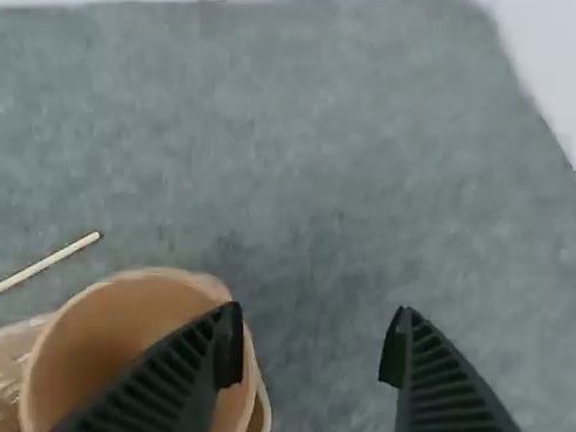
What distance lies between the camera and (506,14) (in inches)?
22.53

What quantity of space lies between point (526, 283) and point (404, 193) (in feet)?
0.382

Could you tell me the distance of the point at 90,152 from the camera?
405 mm

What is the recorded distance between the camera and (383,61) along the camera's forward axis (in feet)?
1.648

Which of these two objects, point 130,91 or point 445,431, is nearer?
point 445,431

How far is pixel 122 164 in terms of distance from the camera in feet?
1.327

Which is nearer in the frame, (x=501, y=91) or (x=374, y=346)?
(x=374, y=346)

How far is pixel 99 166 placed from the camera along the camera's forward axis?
0.401m

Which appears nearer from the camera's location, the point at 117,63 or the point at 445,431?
the point at 445,431

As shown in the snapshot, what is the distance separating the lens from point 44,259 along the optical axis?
0.361 m

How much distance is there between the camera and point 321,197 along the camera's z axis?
1.385 ft

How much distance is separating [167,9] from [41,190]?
209mm

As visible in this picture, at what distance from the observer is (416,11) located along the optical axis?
544 mm

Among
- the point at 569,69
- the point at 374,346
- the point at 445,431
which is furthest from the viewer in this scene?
the point at 569,69

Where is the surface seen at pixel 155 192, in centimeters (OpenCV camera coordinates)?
(-10.0, -1.8, 39.7)

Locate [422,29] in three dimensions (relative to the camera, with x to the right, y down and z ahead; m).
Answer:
(0.132, -0.183, 0.533)

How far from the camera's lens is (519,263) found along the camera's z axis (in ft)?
1.417

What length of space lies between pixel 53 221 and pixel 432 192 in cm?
29.7

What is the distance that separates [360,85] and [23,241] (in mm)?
307

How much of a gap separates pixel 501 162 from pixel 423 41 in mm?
144

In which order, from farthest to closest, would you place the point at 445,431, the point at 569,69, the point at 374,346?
the point at 569,69 > the point at 374,346 > the point at 445,431

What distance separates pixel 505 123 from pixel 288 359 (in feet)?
1.002

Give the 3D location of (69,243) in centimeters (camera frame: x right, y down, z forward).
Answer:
(-15.4, 1.9, 37.0)
